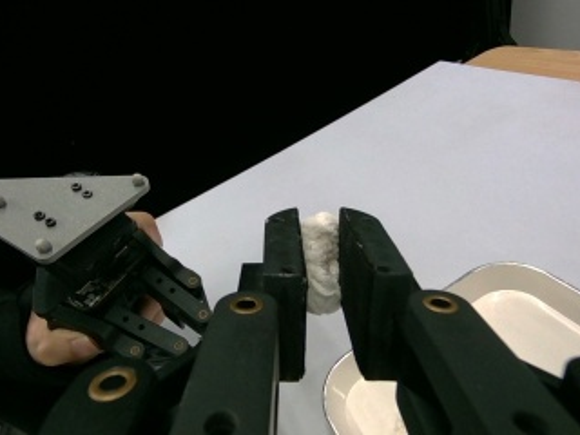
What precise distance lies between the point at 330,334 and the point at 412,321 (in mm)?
217

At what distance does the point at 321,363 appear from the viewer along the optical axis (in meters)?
0.259

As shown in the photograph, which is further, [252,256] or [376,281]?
[252,256]

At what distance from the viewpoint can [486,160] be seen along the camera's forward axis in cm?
35.5

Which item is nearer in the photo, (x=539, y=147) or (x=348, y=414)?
(x=348, y=414)

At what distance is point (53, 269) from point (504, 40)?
4.348 feet

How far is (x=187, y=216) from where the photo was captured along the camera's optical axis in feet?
1.602

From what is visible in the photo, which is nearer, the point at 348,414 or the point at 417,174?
the point at 348,414

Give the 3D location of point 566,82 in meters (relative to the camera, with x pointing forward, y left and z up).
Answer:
(0.399, -0.279, 0.136)

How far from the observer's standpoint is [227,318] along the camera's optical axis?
0.066 m

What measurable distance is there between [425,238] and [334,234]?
22.2 centimetres

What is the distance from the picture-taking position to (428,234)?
1.024ft

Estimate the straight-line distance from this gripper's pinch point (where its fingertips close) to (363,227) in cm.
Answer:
2.2

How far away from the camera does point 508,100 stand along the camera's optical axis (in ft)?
1.366

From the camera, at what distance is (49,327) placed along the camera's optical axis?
21.4 centimetres

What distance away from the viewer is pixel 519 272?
0.237 m

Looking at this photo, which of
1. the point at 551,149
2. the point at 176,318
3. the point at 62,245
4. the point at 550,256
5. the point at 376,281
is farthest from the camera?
the point at 551,149

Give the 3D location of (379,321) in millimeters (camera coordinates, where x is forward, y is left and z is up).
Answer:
(77, -17, -20)

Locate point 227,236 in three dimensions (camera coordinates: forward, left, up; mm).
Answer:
(418, 67, -20)

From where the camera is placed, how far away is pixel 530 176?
31.8 centimetres

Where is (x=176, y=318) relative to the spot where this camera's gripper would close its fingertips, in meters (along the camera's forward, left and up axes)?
(0.116, 0.073, -0.052)

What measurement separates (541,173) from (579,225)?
0.067 meters

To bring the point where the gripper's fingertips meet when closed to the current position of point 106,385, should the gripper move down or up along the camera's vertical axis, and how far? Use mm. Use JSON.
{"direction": "down", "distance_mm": 17}

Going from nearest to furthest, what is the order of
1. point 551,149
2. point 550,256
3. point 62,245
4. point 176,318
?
point 62,245 → point 176,318 → point 550,256 → point 551,149

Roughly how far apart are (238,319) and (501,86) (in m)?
0.479

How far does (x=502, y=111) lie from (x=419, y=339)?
0.415m

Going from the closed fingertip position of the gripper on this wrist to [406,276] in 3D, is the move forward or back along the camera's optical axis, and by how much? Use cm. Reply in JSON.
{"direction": "back", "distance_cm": 3.9}
